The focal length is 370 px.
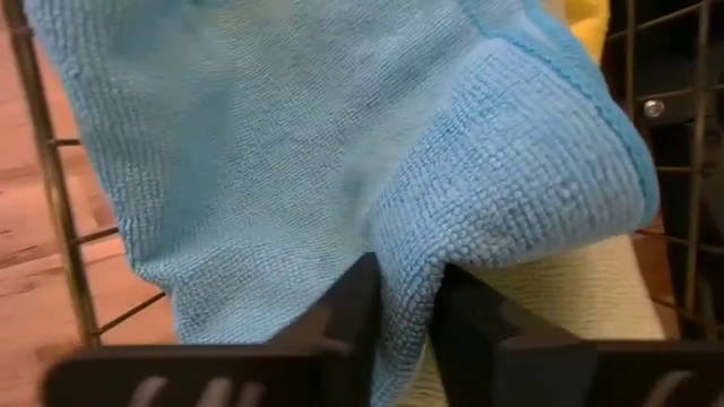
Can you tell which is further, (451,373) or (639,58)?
(639,58)

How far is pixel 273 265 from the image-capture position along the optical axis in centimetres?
12.3

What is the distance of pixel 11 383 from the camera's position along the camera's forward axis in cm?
25.0

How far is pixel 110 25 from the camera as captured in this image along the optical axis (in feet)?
0.352

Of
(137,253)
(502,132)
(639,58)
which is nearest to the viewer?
(502,132)

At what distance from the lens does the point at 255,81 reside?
13.3cm

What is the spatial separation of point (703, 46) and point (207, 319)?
26.0 centimetres

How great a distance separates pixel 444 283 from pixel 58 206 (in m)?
0.115

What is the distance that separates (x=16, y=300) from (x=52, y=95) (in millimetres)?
137

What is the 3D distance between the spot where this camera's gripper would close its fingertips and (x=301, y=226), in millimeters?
40

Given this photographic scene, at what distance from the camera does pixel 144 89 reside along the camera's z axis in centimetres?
11.4

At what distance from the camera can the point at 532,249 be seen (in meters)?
0.081

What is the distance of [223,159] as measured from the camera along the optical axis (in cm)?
13.2

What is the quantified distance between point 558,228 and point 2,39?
30.3cm

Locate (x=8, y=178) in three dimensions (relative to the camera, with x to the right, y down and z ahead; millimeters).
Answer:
(-222, -17, 227)

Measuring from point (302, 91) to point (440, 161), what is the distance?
0.067 metres

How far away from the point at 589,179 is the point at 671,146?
0.655ft

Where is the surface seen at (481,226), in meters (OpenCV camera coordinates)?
(0.025, 0.005, 0.080)

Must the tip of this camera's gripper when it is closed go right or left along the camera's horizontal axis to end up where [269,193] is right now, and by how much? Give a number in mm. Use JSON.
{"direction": "left", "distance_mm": 45}

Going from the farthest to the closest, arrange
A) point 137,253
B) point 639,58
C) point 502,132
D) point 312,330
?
point 639,58 > point 137,253 > point 502,132 > point 312,330

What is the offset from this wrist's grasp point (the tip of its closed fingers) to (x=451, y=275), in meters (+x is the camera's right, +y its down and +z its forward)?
(0.010, -0.002, -0.023)

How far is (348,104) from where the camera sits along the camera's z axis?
130mm

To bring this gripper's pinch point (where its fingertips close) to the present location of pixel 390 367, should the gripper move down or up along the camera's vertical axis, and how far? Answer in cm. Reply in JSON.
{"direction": "down", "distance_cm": 2.2}

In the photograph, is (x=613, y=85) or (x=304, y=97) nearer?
(x=304, y=97)

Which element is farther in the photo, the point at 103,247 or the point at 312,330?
the point at 103,247

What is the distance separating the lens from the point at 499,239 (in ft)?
0.262

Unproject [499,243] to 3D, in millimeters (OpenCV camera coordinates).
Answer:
(29, 8, 80)
